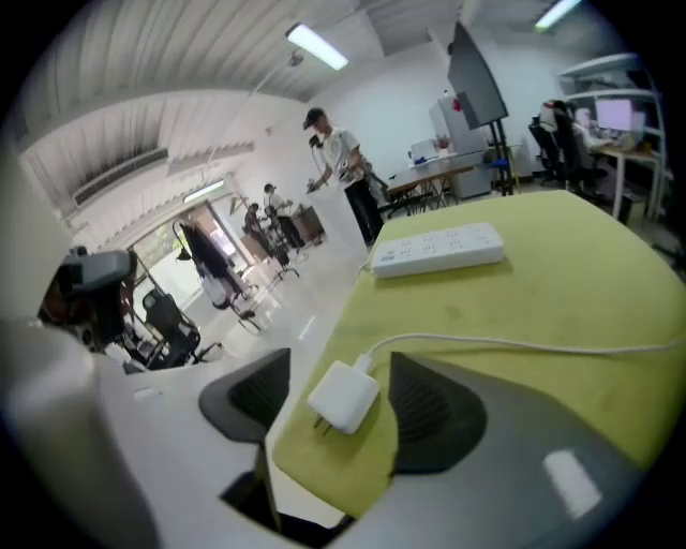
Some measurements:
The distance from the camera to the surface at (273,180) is 3.6 m.
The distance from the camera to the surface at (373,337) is 0.2 m.
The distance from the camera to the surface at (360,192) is 1.6 m.
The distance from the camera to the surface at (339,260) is 2.4 m.
